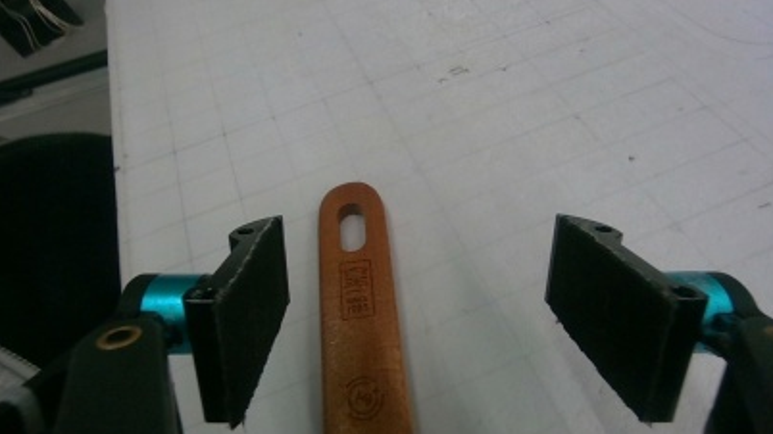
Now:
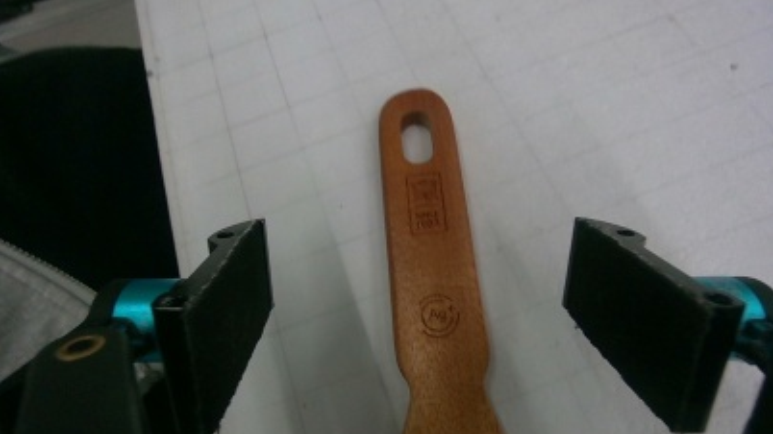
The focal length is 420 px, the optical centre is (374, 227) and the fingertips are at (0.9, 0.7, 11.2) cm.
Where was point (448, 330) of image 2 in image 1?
[372, 412]
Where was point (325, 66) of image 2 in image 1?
[275, 161]
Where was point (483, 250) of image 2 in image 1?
[411, 330]
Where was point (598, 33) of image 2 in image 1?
[516, 130]
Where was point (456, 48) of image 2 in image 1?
[393, 144]
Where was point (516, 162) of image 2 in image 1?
[443, 247]
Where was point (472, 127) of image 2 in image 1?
[404, 216]
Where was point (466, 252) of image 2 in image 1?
[391, 335]
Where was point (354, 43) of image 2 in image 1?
[302, 141]
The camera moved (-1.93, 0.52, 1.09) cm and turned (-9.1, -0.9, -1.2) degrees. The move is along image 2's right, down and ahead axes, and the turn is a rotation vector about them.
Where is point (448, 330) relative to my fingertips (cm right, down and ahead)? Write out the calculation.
Same point in image 1: (372, 412)
Lens distortion: small
Corrected for the turn = (372, 412) rotated by (9.1, 0.9, 1.2) degrees = (376, 337)
Parallax in x = 376 - 448 = -72 px
Pixels from centre = 376 - 374 = 2 px
Depth = (focal length * move right - pixels from centre * move ahead) / parallax = (420 * (-1.93) - 2 * 1.09) / (-72) = (-810.6 - 2.18) / (-72) = -812.78 / (-72) = 11.3 cm
Right of the camera = (x - centre x) * depth / focal length = (448 - 374) * 11.3 / 420 = 2.0 cm
Down from the camera = (y - centre y) * depth / focal length = (330 - 227) * 11.3 / 420 = 2.8 cm
From the fingertips = (right, down, depth) - fingertips = (2.0, 2.8, 11.3) - (0.9, 0.7, 11.2) = (1.1, 2.1, 0.1) cm
Would closing now pinch that exact spot? no
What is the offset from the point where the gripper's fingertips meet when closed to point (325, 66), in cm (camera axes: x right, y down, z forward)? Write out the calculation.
Same point in image 1: (275, 161)
Lens distortion: small
Corrected for the turn = (275, 161) rotated by (9.1, 0.9, 1.2) degrees = (280, 89)
Parallax in x = 280 - 325 = -45 px
Pixels from centre = 280 - 374 = -94 px
Depth = (focal length * move right - pixels from centre * move ahead) / parallax = (420 * (-1.93) - (-94) * 1.09) / (-45) = (-810.6 - (-102.46)) / (-45) = -708.14 / (-45) = 15.7 cm
Right of the camera = (x - centre x) * depth / focal length = (325 - 374) * 15.7 / 420 = -1.8 cm
Down from the camera = (y - centre y) * depth / focal length = (66 - 227) * 15.7 / 420 = -6.0 cm
From the fingertips = (right, down, depth) - fingertips = (-1.8, -6.0, 15.7) - (0.9, 0.7, 11.2) = (-2.7, -6.7, 4.5) cm
Would closing now pinch that exact spot? no
